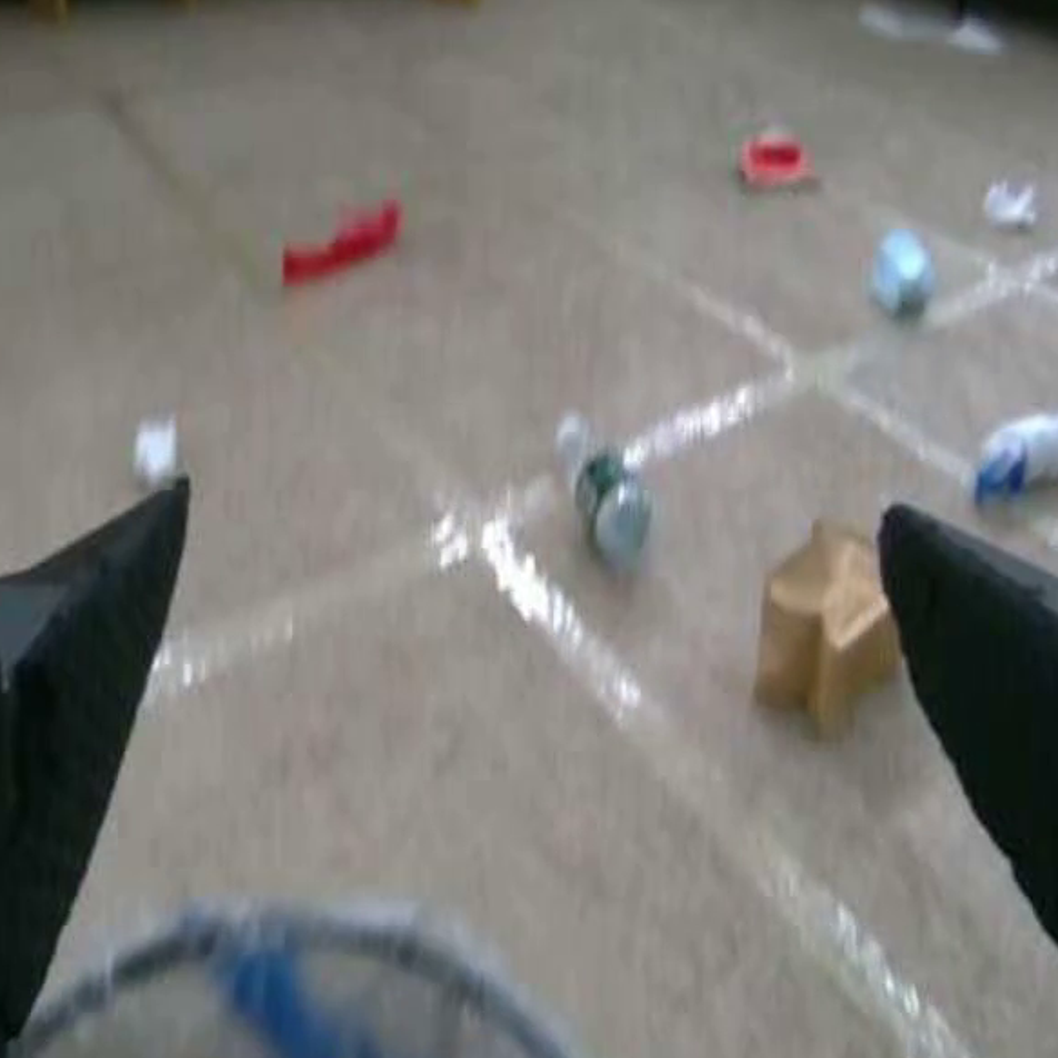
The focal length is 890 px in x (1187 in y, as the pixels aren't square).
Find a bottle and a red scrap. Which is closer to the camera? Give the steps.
Bottle: pixel (614, 503), depth ≈ 83.7 cm
Red scrap: pixel (367, 231), depth ≈ 126.3 cm
Comparison: 83.7 < 126.3
Answer: bottle
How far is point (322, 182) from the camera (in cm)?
141.8
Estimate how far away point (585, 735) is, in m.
0.707
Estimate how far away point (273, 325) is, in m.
1.104
